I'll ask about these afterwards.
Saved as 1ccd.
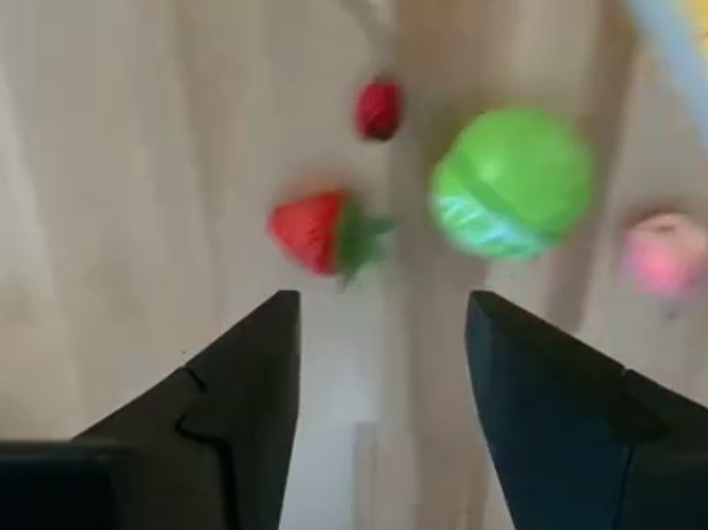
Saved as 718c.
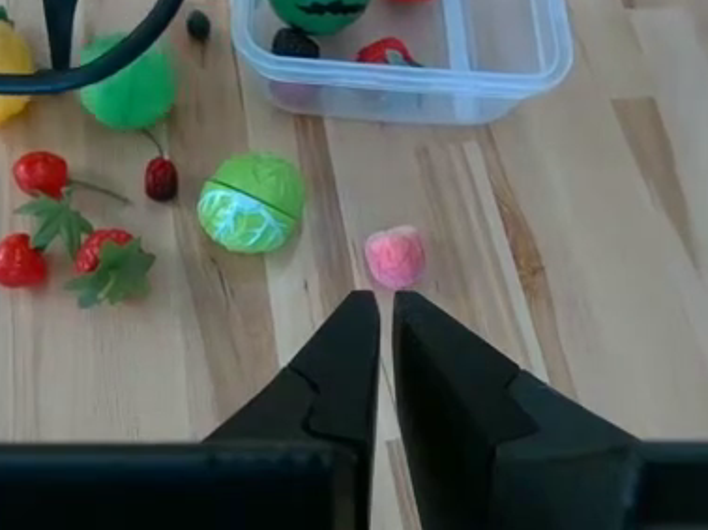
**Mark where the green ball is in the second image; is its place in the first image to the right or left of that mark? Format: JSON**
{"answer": "right"}

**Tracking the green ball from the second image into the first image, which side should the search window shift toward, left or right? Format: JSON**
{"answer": "right"}

